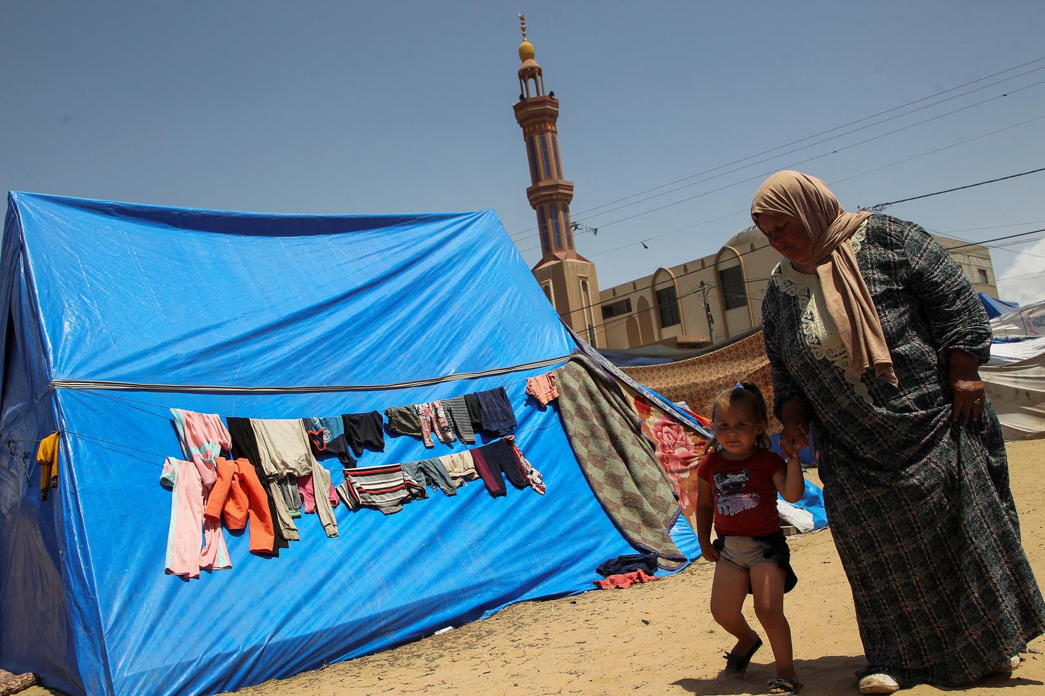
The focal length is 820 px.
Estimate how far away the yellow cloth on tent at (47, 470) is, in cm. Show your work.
Endpoints: (47, 435), (46, 499)
Physical size ≈ 30.9 cm
Apparent size = √((47 − 46)² + (499 − 435)²) = 64 px
Depth = focal length × physical size / apparent size = 820 × 30.9 / 64 = 395.9 cm
